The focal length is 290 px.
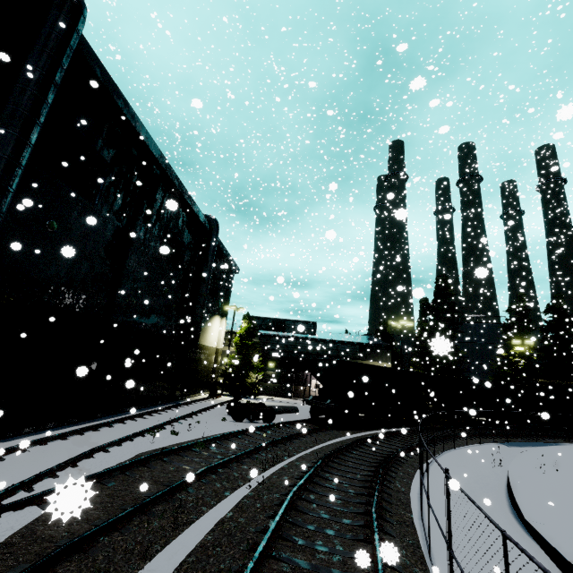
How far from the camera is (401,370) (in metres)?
23.8

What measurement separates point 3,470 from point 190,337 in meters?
16.2

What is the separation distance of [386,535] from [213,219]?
25066 millimetres

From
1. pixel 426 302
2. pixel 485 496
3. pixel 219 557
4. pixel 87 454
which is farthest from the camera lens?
pixel 426 302

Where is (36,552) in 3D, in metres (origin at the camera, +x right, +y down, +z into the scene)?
(-4.17, 4.44, 4.77)

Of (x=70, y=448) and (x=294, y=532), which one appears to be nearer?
(x=294, y=532)

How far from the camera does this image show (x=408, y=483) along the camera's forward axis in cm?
1038

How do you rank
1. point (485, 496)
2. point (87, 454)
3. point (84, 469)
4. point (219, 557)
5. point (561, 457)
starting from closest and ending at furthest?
point (219, 557), point (84, 469), point (87, 454), point (485, 496), point (561, 457)

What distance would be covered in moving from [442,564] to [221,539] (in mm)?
4554

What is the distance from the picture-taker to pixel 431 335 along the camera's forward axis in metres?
42.3

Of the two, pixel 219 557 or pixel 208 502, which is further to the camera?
pixel 208 502

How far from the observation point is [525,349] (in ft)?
117

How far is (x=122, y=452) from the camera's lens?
32.7ft

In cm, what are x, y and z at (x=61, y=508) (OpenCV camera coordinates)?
(-86, 85, 110)

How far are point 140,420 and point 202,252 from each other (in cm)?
1582

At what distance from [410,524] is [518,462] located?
463 inches

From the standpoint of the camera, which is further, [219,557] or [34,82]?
[34,82]

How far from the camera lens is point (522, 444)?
74.7 feet

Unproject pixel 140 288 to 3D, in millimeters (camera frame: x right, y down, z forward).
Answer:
(-9524, 146, 18641)

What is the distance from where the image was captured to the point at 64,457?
8.70m

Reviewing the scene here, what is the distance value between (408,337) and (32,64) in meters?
67.6

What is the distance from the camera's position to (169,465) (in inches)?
366

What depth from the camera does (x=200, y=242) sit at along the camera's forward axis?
1085 inches
